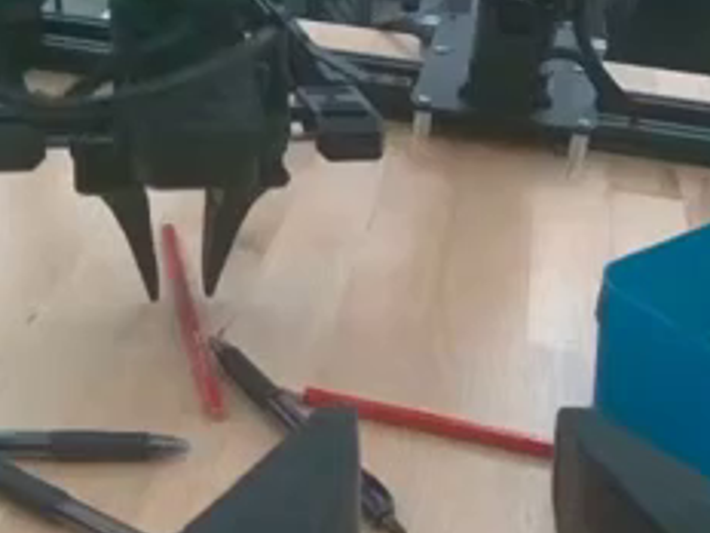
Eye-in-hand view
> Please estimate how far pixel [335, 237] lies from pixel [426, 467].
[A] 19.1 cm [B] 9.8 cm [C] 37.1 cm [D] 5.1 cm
[A]
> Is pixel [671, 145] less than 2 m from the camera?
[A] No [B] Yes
[B]
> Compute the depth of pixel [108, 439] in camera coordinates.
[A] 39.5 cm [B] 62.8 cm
[A]
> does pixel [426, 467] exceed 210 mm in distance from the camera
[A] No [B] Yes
[B]
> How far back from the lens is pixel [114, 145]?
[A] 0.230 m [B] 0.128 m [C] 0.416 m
[C]
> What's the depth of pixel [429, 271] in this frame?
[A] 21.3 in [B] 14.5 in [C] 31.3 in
[A]
